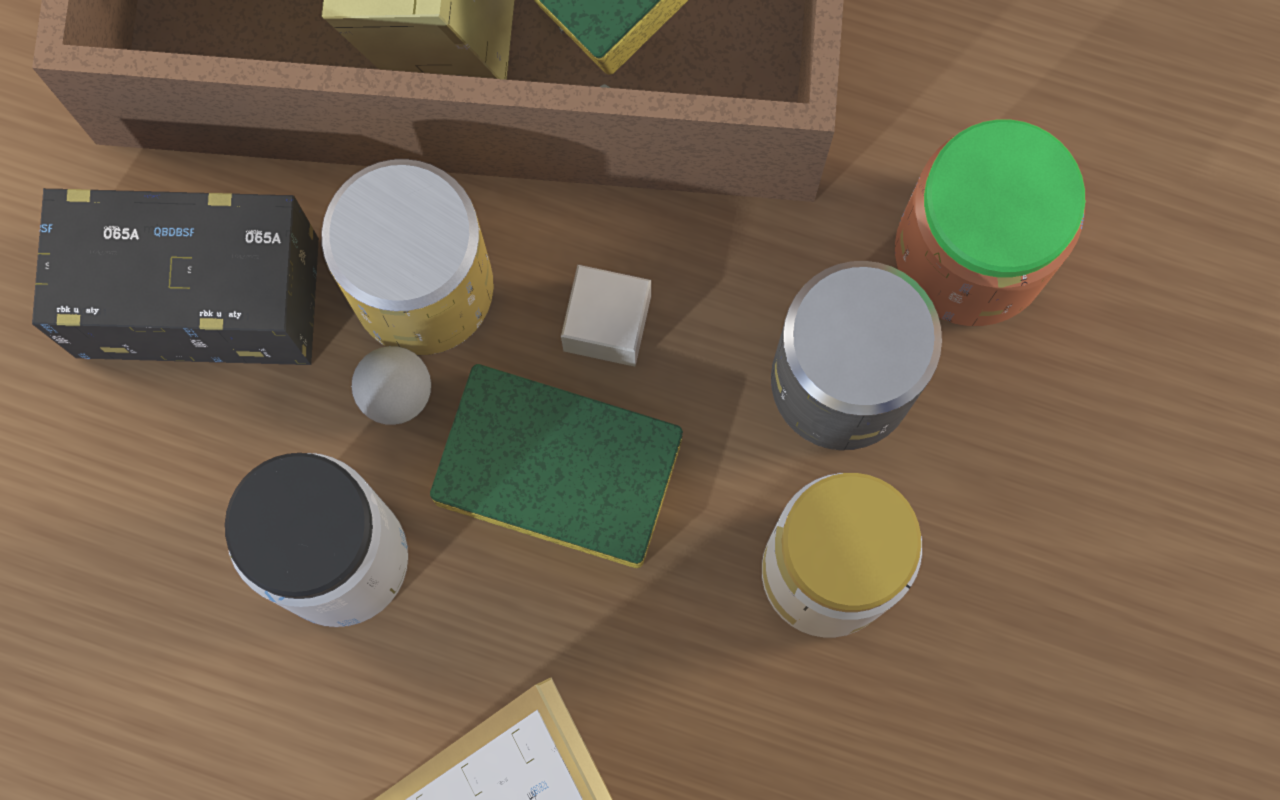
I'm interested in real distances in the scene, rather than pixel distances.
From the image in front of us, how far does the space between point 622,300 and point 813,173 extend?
0.115 m

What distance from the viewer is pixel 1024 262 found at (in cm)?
100.0

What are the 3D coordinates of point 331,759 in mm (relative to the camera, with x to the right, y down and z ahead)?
(-154, 180, 1067)

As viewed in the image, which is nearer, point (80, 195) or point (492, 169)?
point (80, 195)

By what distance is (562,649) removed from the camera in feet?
3.532

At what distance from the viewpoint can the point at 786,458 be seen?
1.094m

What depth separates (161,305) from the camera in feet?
3.364

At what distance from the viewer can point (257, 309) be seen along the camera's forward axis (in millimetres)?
1025

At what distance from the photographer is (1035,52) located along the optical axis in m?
1.135

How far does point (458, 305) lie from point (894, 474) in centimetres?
24.2

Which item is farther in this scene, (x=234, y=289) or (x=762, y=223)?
(x=762, y=223)

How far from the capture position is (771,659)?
1076 millimetres

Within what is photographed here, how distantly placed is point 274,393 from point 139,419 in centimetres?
7.0

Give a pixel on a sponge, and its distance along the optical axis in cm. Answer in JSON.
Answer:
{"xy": [556, 465], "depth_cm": 106.6}

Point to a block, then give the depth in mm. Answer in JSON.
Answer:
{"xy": [606, 315], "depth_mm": 1069}

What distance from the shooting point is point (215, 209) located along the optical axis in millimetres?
1034

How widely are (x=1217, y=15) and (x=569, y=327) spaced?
1.277 feet

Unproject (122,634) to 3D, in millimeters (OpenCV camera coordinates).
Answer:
(-262, 119, 1078)

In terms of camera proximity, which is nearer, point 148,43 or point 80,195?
point 80,195
